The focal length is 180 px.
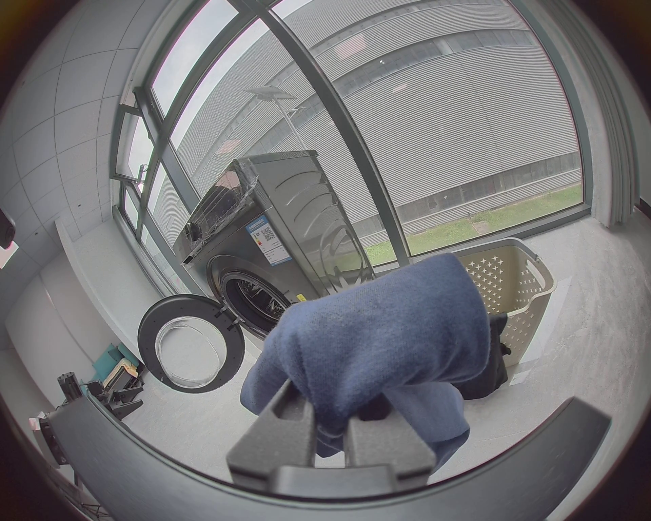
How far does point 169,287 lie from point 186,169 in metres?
3.021

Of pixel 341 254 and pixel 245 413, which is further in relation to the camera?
pixel 245 413

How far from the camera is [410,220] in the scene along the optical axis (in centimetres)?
99.1

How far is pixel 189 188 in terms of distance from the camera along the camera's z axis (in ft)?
4.434

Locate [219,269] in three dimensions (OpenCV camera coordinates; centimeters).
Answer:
(-35.4, 3.2, 53.1)

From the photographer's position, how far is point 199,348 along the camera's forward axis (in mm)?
561

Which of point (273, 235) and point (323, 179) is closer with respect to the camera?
point (273, 235)

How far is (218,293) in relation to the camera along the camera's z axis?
0.647 metres

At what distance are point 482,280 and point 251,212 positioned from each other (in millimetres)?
726

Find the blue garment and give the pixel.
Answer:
(394, 332)

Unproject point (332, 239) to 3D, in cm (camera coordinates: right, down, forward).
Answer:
(2.0, -6.2, 52.2)

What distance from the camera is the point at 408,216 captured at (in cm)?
98.5

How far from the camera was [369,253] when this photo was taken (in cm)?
118.0

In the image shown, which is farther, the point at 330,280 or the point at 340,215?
the point at 340,215

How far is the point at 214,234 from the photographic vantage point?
417 millimetres

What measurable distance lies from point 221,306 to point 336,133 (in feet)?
3.269

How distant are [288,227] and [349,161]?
70.5 cm

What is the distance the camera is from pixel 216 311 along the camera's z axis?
2.048 feet
